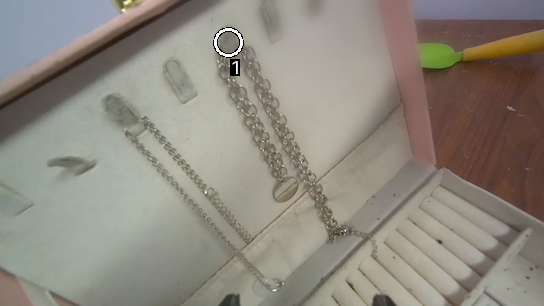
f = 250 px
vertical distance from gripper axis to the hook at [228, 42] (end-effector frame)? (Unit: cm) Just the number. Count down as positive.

-7.6

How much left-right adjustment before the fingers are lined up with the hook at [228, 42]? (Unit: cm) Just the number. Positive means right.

-4.1

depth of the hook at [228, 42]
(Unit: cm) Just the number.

13.9

